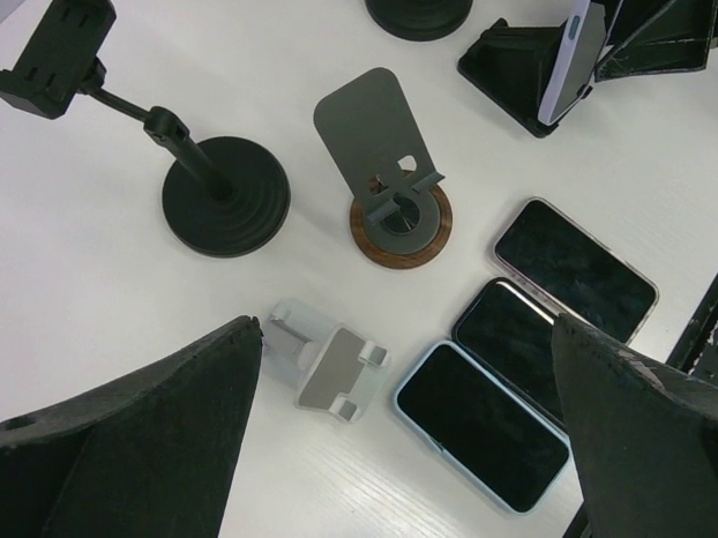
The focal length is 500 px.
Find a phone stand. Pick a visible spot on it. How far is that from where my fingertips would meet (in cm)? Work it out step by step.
Where the fingertips would meet: pixel (404, 325), depth ≈ 14.9 cm
Phone stand: pixel (227, 188), depth ≈ 43.1 cm
Ahead = object depth − fingertip depth = 43.1 − 14.9 = 28.2 cm
Right of the fingertips ≈ -15.6 cm
Down from the fingertips ≈ -8.3 cm
Total distance = √(ahead² + right² + down²) = √(28.2² + (-15.6)² + (-8.3)²) = 33.3 cm
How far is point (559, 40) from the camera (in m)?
0.408
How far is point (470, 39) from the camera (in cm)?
50.3
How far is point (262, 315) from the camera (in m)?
0.437
